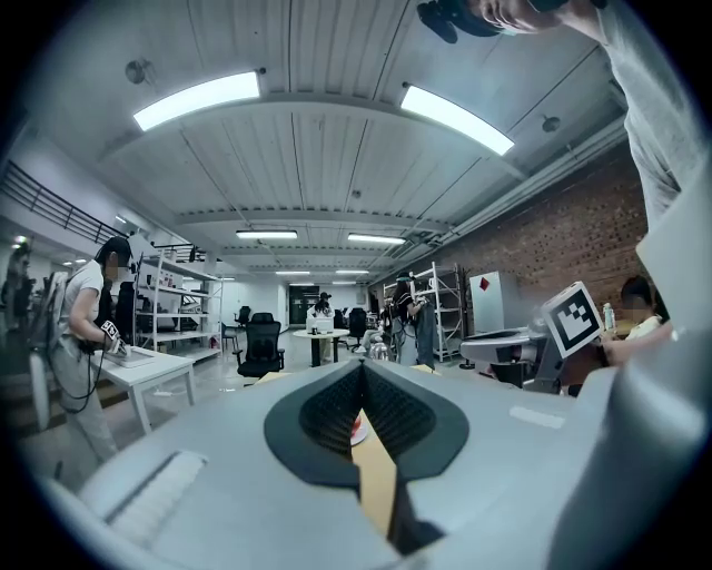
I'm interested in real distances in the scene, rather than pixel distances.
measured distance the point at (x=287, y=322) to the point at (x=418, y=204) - 4.84m.
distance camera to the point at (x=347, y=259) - 5.02m.
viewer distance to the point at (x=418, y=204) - 2.67m.
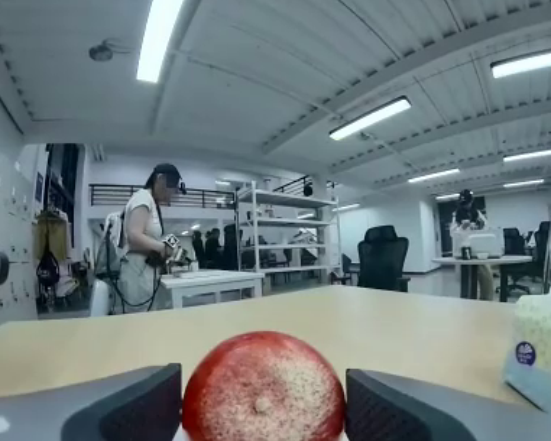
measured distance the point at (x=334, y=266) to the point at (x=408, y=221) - 2.46m.
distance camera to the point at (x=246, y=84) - 2.45m.
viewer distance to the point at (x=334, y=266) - 3.96m.
